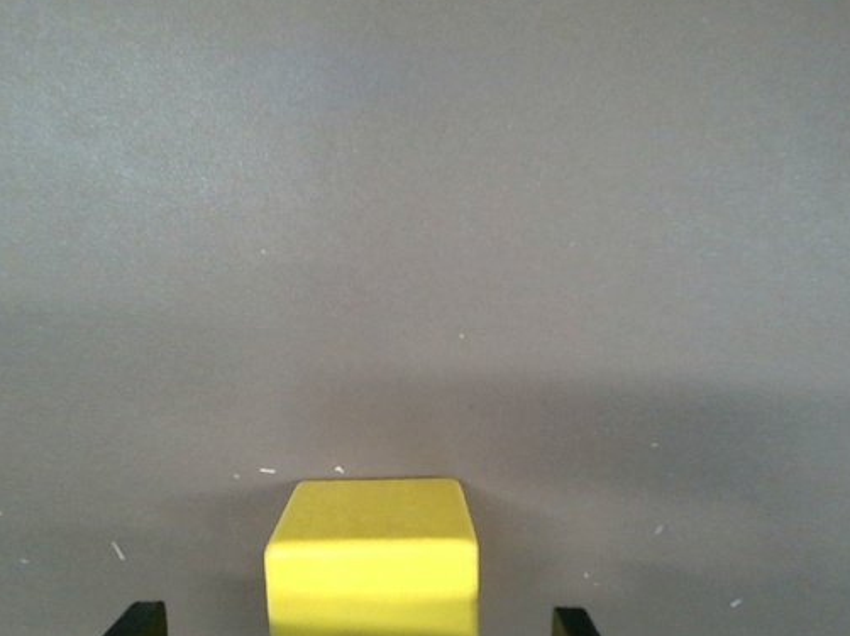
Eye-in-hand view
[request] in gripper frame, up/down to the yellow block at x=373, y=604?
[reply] Up by 0.8cm.
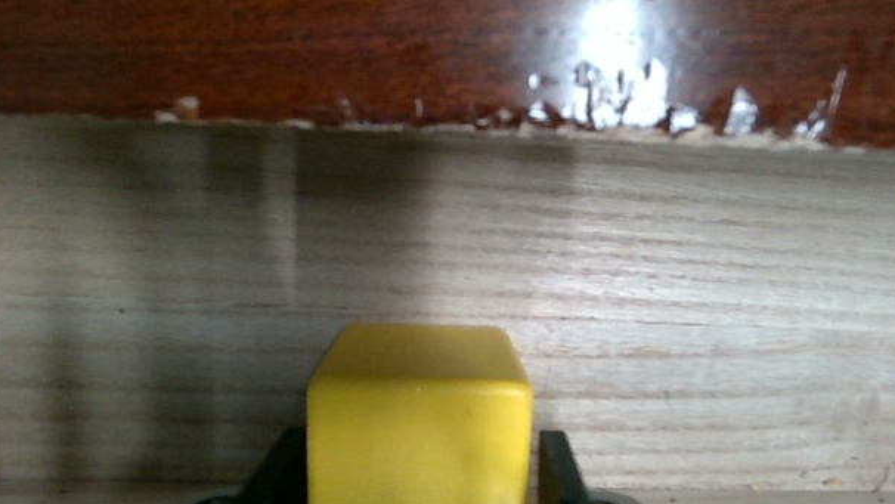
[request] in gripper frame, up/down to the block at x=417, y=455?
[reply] Up by 1.9cm.
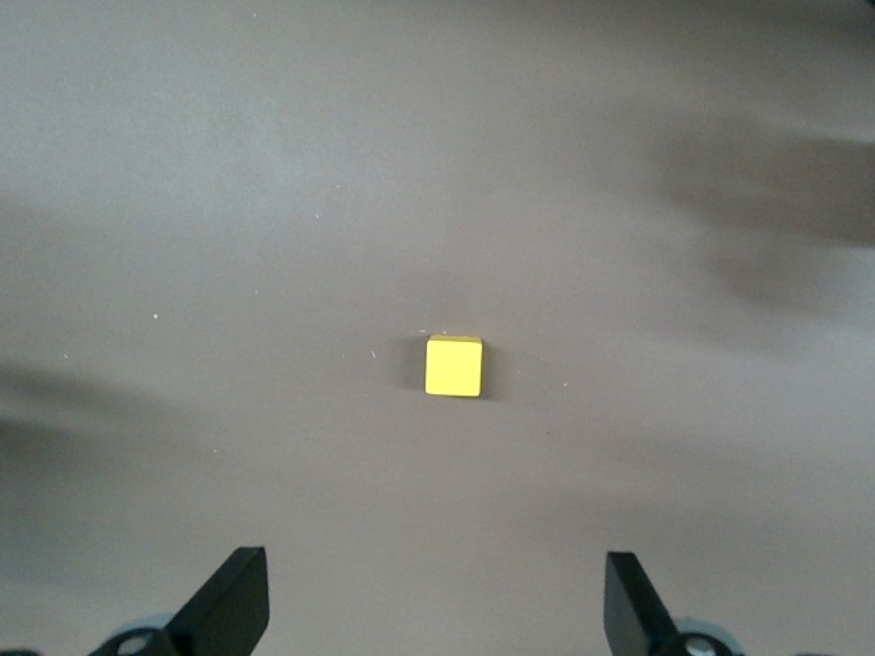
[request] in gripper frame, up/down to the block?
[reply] Up by 0.7cm.
